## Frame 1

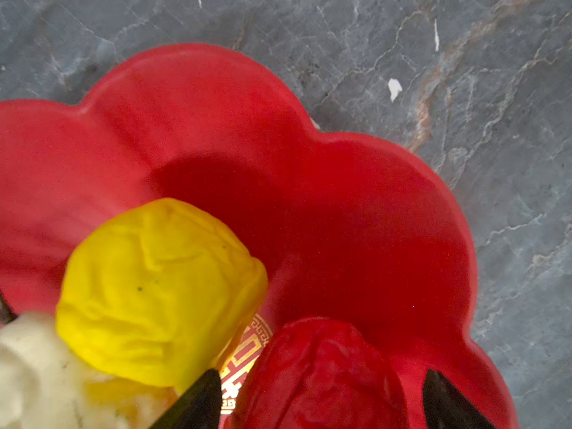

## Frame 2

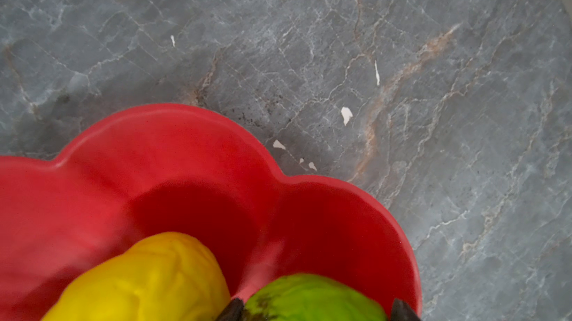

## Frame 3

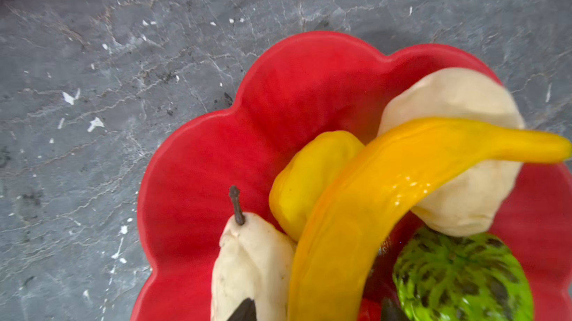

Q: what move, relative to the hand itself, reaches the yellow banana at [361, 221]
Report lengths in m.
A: Right by 0.016 m / up by 0.037 m / forward by 0.005 m
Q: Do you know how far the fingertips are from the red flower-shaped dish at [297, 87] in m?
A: About 0.108 m
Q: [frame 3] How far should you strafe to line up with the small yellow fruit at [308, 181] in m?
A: Left by 0.005 m
